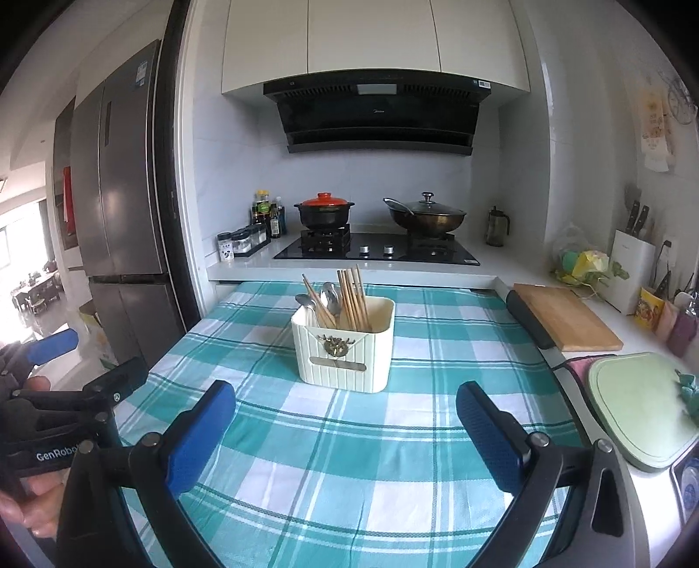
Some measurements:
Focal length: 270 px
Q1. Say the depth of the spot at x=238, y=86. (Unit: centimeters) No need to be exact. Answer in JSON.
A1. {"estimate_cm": 77}

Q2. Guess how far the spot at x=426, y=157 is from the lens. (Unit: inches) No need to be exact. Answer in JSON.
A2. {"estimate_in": 45}

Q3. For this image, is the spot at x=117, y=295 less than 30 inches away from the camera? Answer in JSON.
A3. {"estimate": false}

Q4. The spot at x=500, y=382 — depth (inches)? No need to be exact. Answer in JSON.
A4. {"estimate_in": 17}

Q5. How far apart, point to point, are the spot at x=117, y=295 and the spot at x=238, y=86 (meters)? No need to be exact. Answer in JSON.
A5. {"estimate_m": 1.15}

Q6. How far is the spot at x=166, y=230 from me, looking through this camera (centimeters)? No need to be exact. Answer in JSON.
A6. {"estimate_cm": 81}

